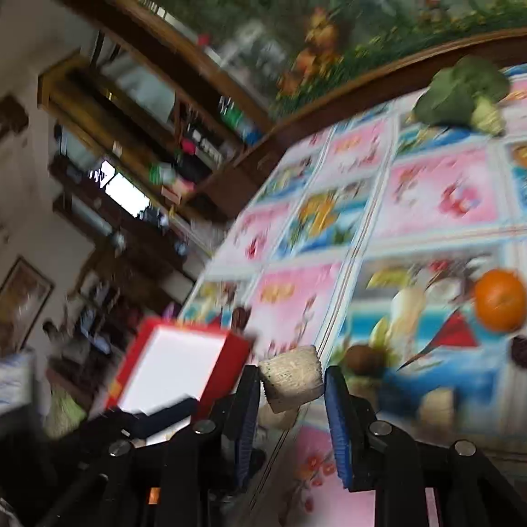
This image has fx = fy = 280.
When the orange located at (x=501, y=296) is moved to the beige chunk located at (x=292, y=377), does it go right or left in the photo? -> left
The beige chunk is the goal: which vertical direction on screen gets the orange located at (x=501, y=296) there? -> down
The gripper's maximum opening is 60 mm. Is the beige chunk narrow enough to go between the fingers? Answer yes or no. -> yes
